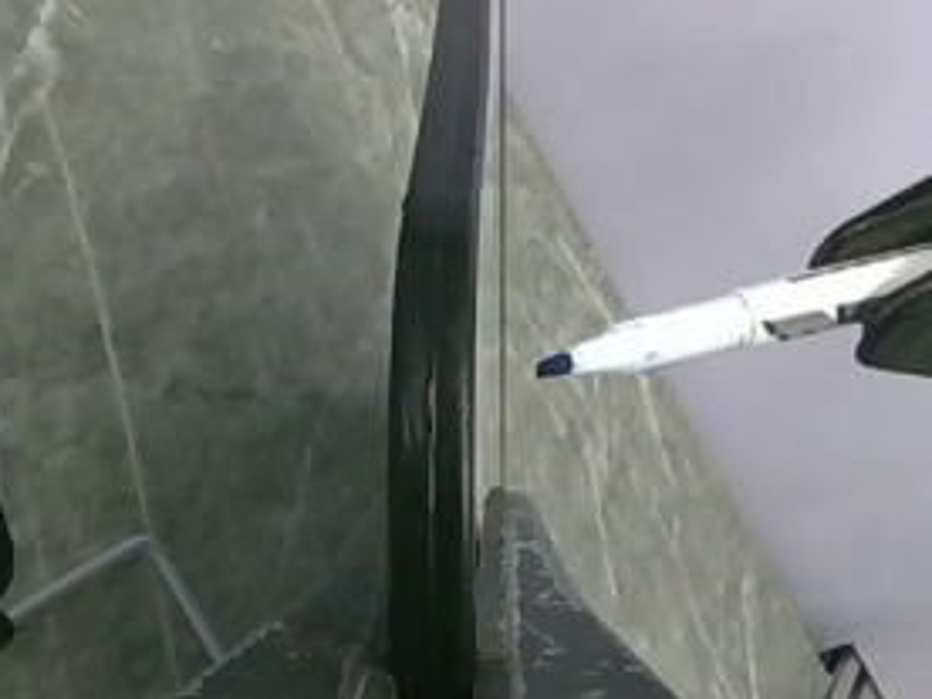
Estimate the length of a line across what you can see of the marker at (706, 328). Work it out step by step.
Actual size ~ 6.5 cm
Edge pixels: (537, 371), (930, 273)
Size in pixels = sqrt((930 - 537)**2 + (371 - 273)**2) = 405 px
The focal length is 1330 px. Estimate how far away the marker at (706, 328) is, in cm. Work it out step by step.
Depth = focal length * actual size / size in pixels = 1330 * 6.5 / 405 = 21.3 cm
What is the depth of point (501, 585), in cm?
10.9
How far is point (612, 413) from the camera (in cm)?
70.6
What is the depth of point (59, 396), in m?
0.394
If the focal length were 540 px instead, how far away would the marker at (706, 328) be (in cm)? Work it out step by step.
Depth = focal length * actual size / size in pixels = 540 * 6.5 / 405 = 8.7 cm
